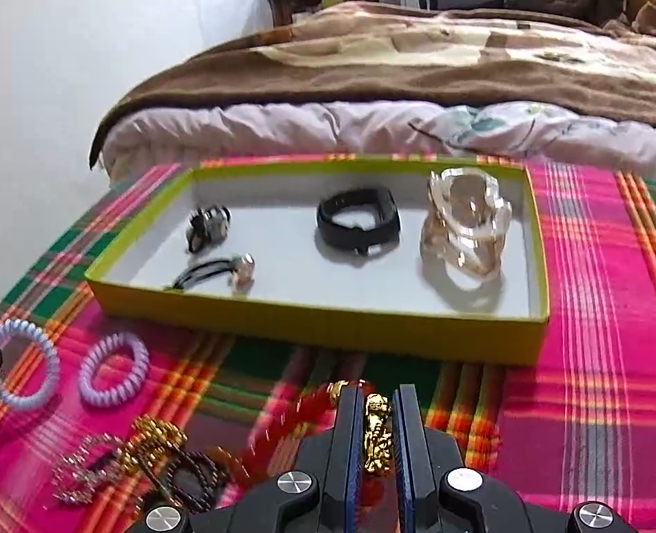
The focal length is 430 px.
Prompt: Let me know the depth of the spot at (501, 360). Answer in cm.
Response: The camera is 18.7 cm from the spot at (501, 360).

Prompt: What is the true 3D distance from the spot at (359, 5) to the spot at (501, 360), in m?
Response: About 1.974 m apart.

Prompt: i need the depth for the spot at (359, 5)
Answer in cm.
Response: Maybe 170.5 cm.

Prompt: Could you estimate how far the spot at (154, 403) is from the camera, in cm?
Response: Roughly 20.9 cm from the viewpoint.

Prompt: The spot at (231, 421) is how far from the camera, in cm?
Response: I'd say 19.4 cm.

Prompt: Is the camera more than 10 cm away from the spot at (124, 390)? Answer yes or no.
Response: yes

